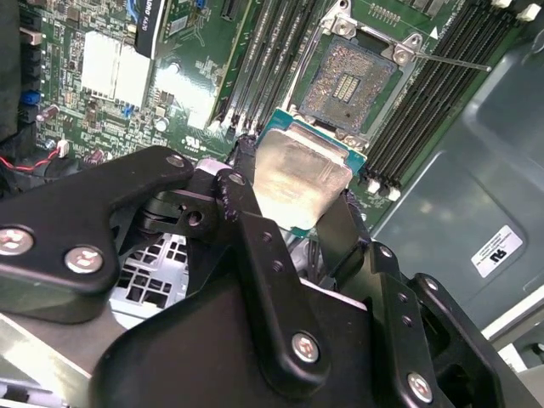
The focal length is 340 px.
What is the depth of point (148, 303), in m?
0.281
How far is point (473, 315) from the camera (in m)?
0.186
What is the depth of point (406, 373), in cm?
6.8
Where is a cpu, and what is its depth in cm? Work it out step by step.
Location: (302, 183)
Edge pixels: (255, 152), (335, 198)
Size in pixels = sqrt((335 - 255)**2 + (198 - 152)**2) = 92 px
Actual size ~ 4.1 cm
Depth = focal length * actual size / size in pixels = 340 * 4.1 / 92 = 15.2 cm
